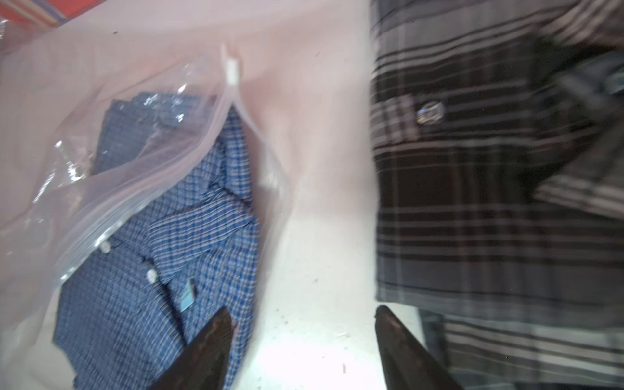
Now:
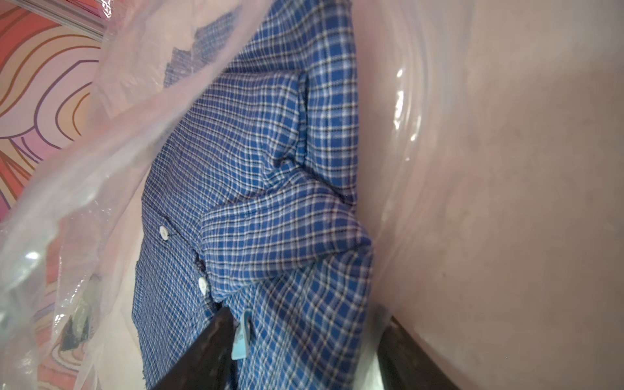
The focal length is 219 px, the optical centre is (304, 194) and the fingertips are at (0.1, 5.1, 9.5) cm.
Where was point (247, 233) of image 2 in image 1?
[190, 229]
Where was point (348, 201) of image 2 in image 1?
[247, 204]
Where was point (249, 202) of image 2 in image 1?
[190, 211]
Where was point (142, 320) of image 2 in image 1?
[70, 337]
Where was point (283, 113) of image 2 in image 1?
[212, 162]
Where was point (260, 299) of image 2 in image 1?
[200, 266]
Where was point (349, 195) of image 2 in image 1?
[248, 201]
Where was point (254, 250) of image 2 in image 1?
[196, 237]
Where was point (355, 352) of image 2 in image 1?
[255, 269]
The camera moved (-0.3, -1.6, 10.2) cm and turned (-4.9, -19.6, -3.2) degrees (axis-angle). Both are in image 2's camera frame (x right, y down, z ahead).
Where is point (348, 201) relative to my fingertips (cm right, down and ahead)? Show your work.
Same point in image 1: (247, 204)
Lens distortion: small
Corrected for the turn = (247, 204) rotated by (4.9, 19.6, 3.2) degrees = (323, 184)
Parallax in x = 323 - 348 = -25 px
Pixels from centre = 323 - 304 = 19 px
Depth = (focal length * move right - pixels from centre * move ahead) / parallax = (219 * (-0.3) - 19 * 10.2) / (-25) = (-65.7 - 193.8) / (-25) = -259.5 / (-25) = 10.4 cm
Right of the camera = (x - centre x) * depth / focal length = (348 - 304) * 10.4 / 219 = 2.1 cm
Down from the camera = (y - centre y) * depth / focal length = (201 - 194) * 10.4 / 219 = 0.3 cm
Offset = (right, down, depth) - fingertips = (2.1, 0.3, 10.4) - (0.1, 5.1, 9.5) = (2.0, -4.8, 0.9) cm
Is that point where the fingertips would close? no
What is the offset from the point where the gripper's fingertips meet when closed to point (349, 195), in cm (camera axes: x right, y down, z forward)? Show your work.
Same point in image 1: (248, 201)
Lens distortion: small
Corrected for the turn = (248, 201) rotated by (4.9, 19.6, 3.2) degrees = (324, 181)
Parallax in x = 324 - 349 = -25 px
Pixels from centre = 324 - 304 = 20 px
Depth = (focal length * move right - pixels from centre * move ahead) / parallax = (219 * (-0.3) - 20 * 10.2) / (-25) = (-65.7 - 204) / (-25) = -269.7 / (-25) = 10.8 cm
Right of the camera = (x - centre x) * depth / focal length = (349 - 304) * 10.8 / 219 = 2.2 cm
Down from the camera = (y - centre y) * depth / focal length = (195 - 194) * 10.8 / 219 = 0.0 cm
Offset = (right, down, depth) - fingertips = (2.2, 0.0, 10.8) - (0.1, 5.1, 9.5) = (2.1, -5.1, 1.3) cm
Is that point where the fingertips would close? no
